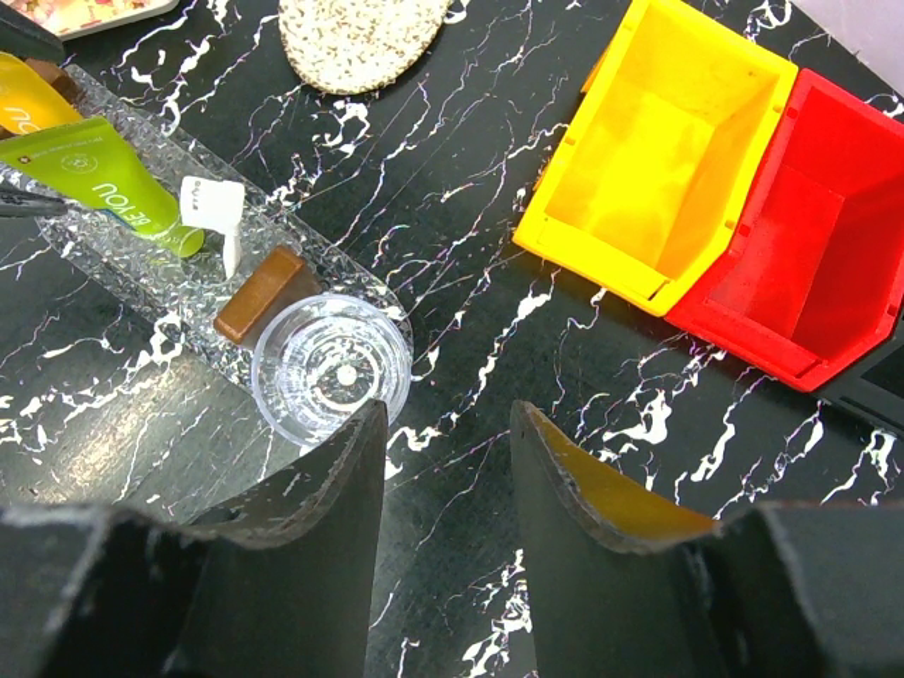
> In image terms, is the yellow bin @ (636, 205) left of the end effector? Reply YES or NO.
NO.
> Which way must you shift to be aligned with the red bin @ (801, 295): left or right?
right
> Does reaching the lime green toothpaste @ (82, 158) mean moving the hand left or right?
left
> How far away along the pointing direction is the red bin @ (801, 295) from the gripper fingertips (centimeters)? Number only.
22.3
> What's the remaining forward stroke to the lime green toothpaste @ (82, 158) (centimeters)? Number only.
13.4
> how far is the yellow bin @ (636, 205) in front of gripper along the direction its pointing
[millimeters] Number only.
272
